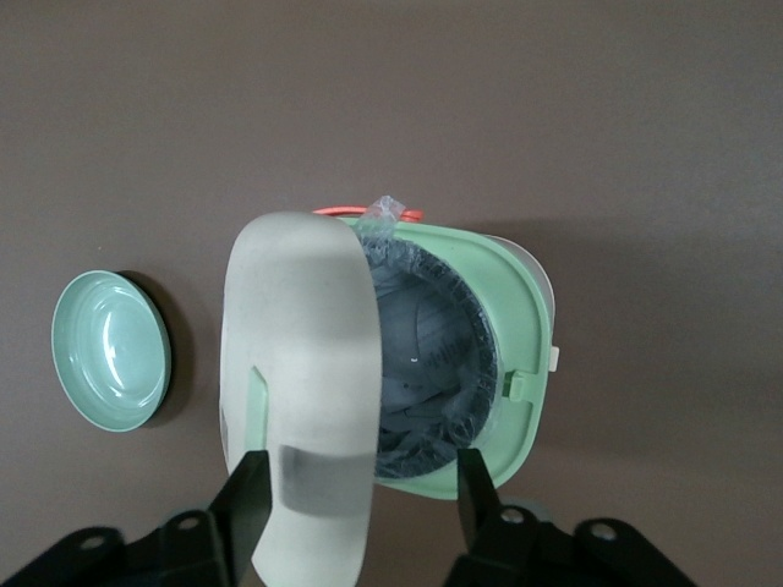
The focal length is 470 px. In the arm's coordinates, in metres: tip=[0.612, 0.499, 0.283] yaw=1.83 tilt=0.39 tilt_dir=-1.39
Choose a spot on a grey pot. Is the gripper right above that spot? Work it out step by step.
Grey pot: pixel (434, 368)
Going straight down, the gripper lands at: (367, 456)
Error right in the image ≈ -0.007 m, after correcting for the viewing angle (in raw pixels, the point is right of the landing spot)
Error up in the image ≈ 0.005 m
Image right, in the arm's axes = (cos(yaw), sin(yaw)) = (cos(1.83), sin(1.83)) = (-0.256, 0.967)
Image up, in the arm's axes = (-sin(yaw), cos(yaw)) = (-0.967, -0.256)
Move = error right × image right + error up × image up = -0.007 × (-0.256, 0.967) + 0.005 × (-0.967, -0.256) = (-0.003, -0.008) m
Target = tip + move = (0.612, 0.499) + (-0.003, -0.008) = (0.609, 0.491) m
Length of the move = √((-0.003)² + (-0.008)²) = 0.009 m
Lined up (within 0.02 m)? 0.009 < 0.02, so yes
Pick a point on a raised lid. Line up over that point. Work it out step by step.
Raised lid: pixel (300, 391)
Going straight down, the gripper lands at: (367, 456)
Error right in the image ≈ -0.014 m
Error up in the image ≈ 0.024 m
Image right, in the arm's axes = (cos(yaw), sin(yaw)) = (cos(1.83), sin(1.83)) = (-0.256, 0.967)
Image up, in the arm's axes = (-sin(yaw), cos(yaw)) = (-0.967, -0.256)
Move = error right × image right + error up × image up = -0.014 × (-0.256, 0.967) + 0.024 × (-0.967, -0.256) = (-0.020, -0.020) m
Target = tip + move = (0.612, 0.499) + (-0.020, -0.020) = (0.592, 0.479) m
Length of the move = √((-0.020)² + (-0.020)²) = 0.028 m
Lined up before the move (within 0.02 m)? 0.028 ≥ 0.02, so no
